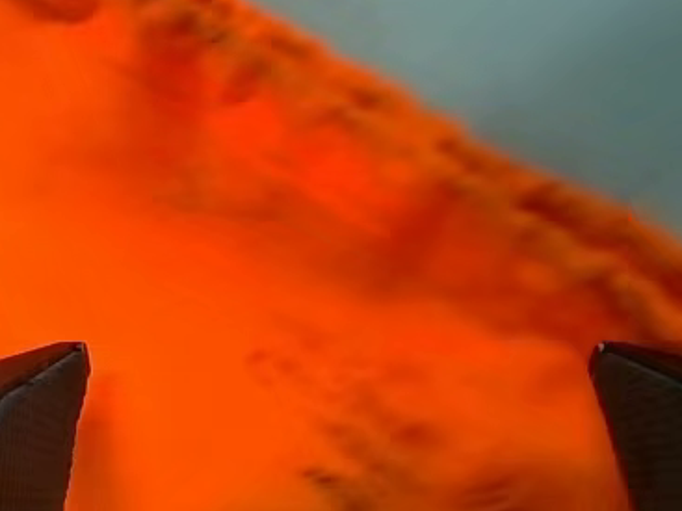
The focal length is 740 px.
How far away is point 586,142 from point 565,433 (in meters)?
0.037

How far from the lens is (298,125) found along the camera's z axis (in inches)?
4.13

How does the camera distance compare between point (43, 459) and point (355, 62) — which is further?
point (355, 62)

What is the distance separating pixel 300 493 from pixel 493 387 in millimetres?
30

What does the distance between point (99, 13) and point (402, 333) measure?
0.066m

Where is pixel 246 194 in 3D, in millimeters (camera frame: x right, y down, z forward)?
(-13, -9, 104)

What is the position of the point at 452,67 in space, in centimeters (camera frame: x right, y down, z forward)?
(1.5, -2.5, 10.3)

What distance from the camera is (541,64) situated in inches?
3.93

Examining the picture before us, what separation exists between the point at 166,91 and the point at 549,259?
58 mm

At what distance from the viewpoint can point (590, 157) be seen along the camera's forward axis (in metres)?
0.098

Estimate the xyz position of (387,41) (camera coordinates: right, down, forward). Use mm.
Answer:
(6, -30, 106)

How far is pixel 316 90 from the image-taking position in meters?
0.104

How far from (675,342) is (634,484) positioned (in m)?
0.018

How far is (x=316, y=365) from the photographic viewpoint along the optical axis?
0.101 m

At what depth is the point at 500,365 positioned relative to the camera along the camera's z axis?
9.7 centimetres

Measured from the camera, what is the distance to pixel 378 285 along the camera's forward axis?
0.328 feet

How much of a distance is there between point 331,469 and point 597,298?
0.133ft

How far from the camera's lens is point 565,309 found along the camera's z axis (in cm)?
9.5

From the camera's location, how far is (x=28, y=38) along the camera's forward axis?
0.114 meters

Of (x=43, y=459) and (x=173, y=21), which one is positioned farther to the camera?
(x=173, y=21)
